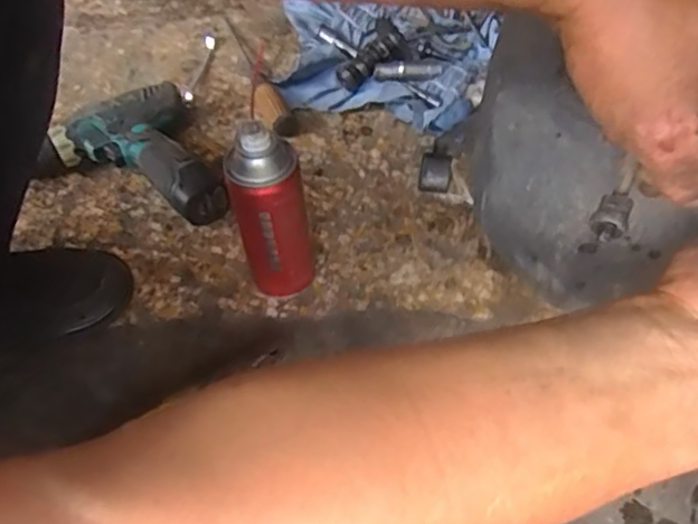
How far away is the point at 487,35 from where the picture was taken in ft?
2.705

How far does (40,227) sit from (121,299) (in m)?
0.149

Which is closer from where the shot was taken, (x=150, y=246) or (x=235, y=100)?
(x=150, y=246)

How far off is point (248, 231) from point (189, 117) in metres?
0.270

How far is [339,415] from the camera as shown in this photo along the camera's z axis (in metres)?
0.220

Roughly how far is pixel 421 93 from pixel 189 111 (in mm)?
265

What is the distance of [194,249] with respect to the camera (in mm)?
654

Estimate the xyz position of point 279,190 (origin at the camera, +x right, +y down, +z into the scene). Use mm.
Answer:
(-54, -55, 523)

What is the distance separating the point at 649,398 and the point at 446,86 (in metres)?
0.578

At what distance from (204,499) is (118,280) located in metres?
0.435

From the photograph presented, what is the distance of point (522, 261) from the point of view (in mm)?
369

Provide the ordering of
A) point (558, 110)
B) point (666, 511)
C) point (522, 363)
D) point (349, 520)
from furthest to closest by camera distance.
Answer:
point (666, 511), point (558, 110), point (522, 363), point (349, 520)

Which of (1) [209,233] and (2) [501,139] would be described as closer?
(2) [501,139]

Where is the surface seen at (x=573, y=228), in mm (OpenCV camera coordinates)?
(109, -16, 333)

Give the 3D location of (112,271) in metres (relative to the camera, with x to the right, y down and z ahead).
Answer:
(-0.215, 0.009, 0.604)

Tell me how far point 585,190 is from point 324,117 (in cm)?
47.5

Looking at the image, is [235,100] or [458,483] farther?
[235,100]

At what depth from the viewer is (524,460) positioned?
0.215m

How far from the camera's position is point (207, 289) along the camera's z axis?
62.3 centimetres

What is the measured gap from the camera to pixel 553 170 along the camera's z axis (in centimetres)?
33.7

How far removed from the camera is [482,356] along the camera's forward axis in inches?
9.22

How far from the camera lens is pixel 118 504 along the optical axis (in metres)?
0.204

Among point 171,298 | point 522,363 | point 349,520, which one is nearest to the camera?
point 349,520
